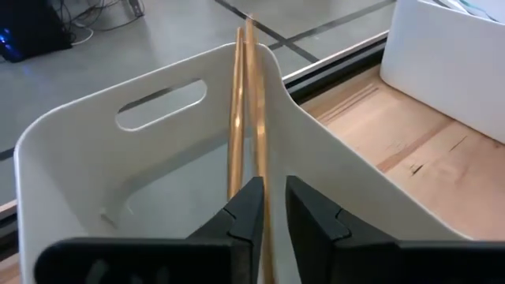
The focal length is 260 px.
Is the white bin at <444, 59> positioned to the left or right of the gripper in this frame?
right
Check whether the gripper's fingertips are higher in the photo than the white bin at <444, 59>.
no
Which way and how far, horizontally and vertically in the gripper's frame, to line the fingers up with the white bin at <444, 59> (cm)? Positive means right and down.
[14.1, -5.1]
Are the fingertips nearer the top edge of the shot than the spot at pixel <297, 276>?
yes
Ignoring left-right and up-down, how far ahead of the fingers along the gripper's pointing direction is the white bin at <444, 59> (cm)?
11.6
